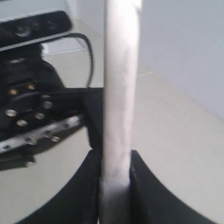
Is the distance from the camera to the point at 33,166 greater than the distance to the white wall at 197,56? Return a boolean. false
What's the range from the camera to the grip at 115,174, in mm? 87 mm
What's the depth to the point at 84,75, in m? 0.903 m
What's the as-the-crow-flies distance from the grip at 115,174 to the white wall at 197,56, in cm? 62.8 cm
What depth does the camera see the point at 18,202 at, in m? 0.442 m
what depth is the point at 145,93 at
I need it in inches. 29.8 in
